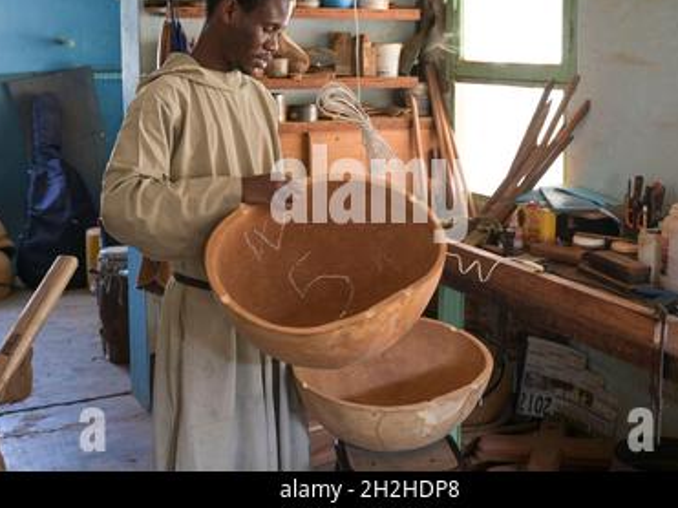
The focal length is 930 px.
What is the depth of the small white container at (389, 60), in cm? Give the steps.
Edge pixels: (389, 43), (389, 77)
Physical size ≈ 12.9 cm
Size in the image = 77 − 43 = 34 px
Distance from the camera = focal length × physical size ÷ size in the image = 930 × 12.9 ÷ 34 = 352.9 cm
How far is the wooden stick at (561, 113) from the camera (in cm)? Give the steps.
Edge pixels: (578, 74), (545, 144)
Physical size ≈ 23.5 cm
Size in the image = √((578 − 545)² + (144 − 74)²) = 77 px
Distance from the camera = focal length × physical size ÷ size in the image = 930 × 23.5 ÷ 77 = 283.8 cm
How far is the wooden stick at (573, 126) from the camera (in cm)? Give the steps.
Edge pixels: (591, 100), (561, 149)
Physical size ≈ 17.2 cm
Size in the image = √((591 − 561)² + (149 − 100)²) = 57 px
Distance from the camera = focal length × physical size ÷ size in the image = 930 × 17.2 ÷ 57 = 280.6 cm
